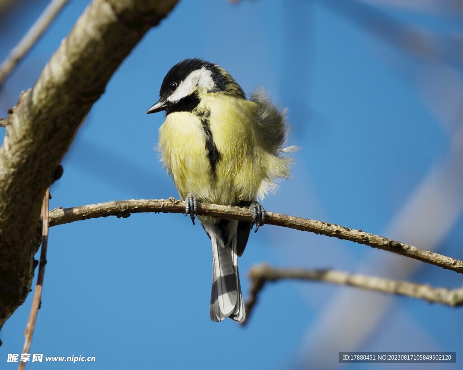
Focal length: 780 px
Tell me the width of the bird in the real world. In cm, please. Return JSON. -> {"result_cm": 6.4}
